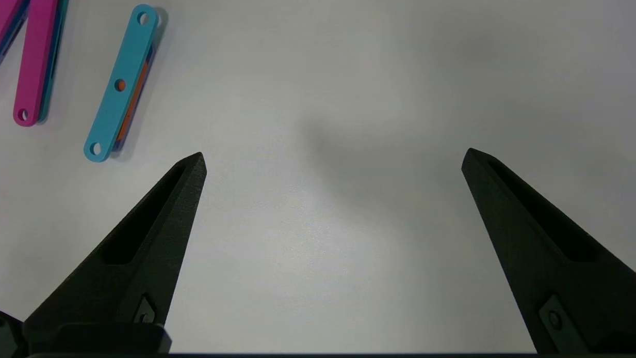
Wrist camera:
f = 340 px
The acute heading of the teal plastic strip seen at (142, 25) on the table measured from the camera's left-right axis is 67°.
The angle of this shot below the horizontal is 81°.
